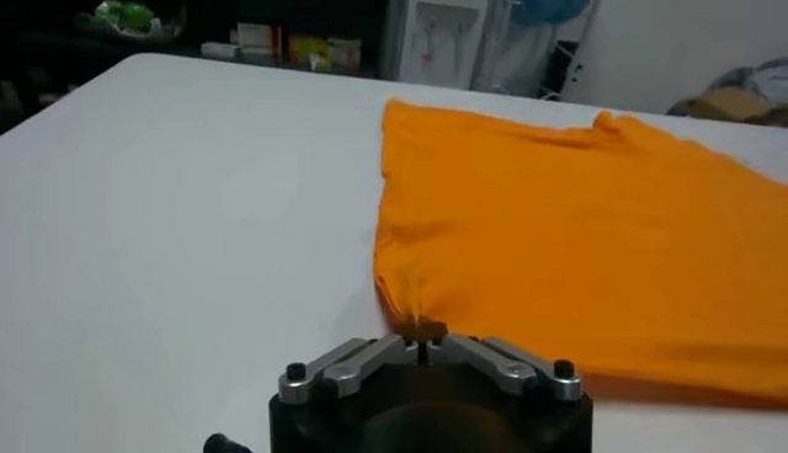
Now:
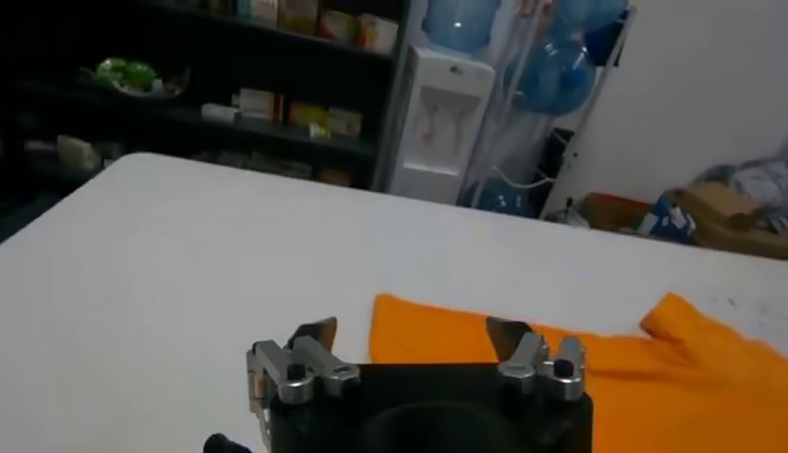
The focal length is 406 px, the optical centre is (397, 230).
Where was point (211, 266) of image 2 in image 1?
[220, 128]
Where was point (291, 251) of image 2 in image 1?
[289, 119]
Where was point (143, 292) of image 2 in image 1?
[164, 144]
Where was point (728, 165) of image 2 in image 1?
[745, 68]
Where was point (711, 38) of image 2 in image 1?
out of view
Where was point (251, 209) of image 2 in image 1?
[252, 92]
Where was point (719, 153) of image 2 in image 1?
[736, 55]
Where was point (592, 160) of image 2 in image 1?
[600, 74]
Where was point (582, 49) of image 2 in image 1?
out of view
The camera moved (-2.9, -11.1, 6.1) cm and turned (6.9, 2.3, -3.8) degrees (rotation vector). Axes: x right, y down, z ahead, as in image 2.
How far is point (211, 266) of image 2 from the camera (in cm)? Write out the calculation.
Match in image 1: (220, 128)
Lens distortion: small
Without the rotation = (220, 128) rotated by (-6.9, -2.3, 3.8) degrees = (210, 165)
Parallax in y = 165 - 266 = -101 px
Pixels from centre = 165 - 230 = -65 px
Depth = (focal length * move down - pixels from centre * move ahead) / parallax = (406 * (-11.1) - (-65) * 6.1) / (-101) = (-4506.6 - (-396.5)) / (-101) = -4110.1 / (-101) = 40.7 cm
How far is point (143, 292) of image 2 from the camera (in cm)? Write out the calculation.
Match in image 1: (164, 144)
Lens distortion: small
Without the rotation = (164, 144) rotated by (-6.9, -2.3, 3.8) degrees = (152, 177)
Parallax in y = 177 - 292 = -115 px
Pixels from centre = 177 - 230 = -53 px
Depth = (focal length * move down - pixels from centre * move ahead) / parallax = (406 * (-11.1) - (-53) * 6.1) / (-115) = (-4506.6 - (-323.3)) / (-115) = -4183.3 / (-115) = 36.4 cm
